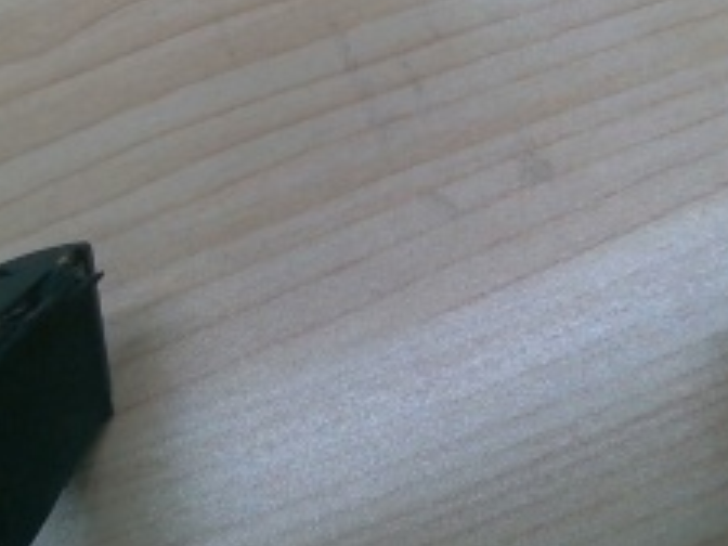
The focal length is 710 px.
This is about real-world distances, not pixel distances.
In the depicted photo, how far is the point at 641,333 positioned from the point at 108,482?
77mm

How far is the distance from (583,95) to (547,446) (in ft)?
0.193

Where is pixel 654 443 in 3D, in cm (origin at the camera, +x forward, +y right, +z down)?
(9.6, 3.9, 2.3)

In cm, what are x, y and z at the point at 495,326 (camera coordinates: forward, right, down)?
(10.3, 1.9, 0.8)

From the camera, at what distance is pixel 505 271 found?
10.6 centimetres

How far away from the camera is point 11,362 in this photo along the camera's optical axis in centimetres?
6.7

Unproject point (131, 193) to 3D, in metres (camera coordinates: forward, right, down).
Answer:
(0.113, -0.037, -0.013)

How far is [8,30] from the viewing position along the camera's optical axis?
0.127 meters

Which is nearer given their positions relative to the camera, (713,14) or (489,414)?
(489,414)

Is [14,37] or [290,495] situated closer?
[290,495]

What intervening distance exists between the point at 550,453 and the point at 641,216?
0.131ft

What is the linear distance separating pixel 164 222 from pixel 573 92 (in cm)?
7.1

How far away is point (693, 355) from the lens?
100 millimetres

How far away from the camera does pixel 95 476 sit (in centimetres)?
9.7

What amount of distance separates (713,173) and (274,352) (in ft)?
0.245

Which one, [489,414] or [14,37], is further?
[14,37]

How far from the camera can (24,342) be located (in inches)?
2.72

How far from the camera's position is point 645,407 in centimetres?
9.8

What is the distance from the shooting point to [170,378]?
102 mm

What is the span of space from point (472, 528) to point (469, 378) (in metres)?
0.020

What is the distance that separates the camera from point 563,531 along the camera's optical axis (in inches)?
3.64
